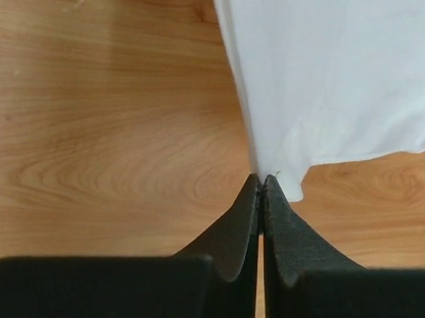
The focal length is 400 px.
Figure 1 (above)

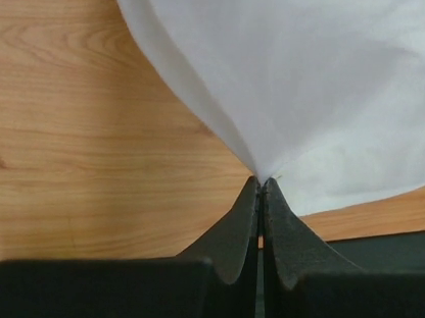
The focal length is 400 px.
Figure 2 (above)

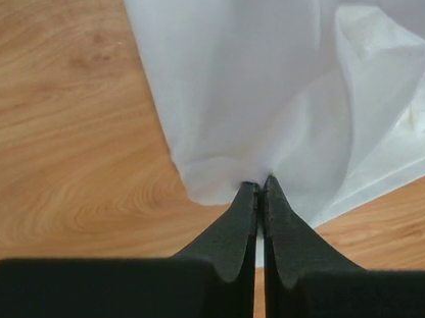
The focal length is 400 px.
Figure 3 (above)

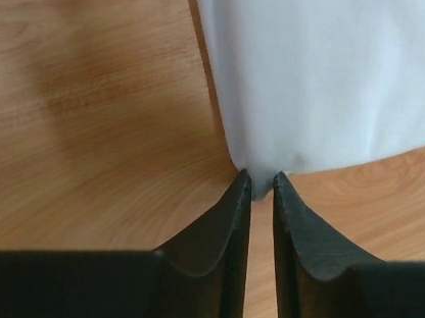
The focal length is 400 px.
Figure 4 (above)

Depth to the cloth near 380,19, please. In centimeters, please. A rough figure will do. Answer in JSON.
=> {"value_cm": 13}
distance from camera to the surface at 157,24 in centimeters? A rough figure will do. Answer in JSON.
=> {"value_cm": 12}
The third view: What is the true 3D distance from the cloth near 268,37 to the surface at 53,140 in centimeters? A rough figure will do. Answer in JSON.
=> {"value_cm": 14}
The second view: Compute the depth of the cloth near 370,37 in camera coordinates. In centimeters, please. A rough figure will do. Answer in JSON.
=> {"value_cm": 28}
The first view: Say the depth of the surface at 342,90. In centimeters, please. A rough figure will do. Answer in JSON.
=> {"value_cm": 22}
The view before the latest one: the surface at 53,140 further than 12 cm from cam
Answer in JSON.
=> {"value": true}
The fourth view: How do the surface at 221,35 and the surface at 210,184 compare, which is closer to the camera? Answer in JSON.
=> {"value": "surface at 221,35"}
